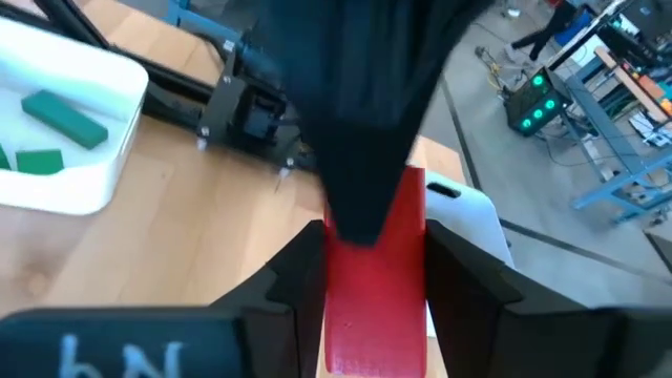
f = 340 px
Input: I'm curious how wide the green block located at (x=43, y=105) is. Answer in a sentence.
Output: The breadth of the green block located at (x=43, y=105) is about 2.6 cm.
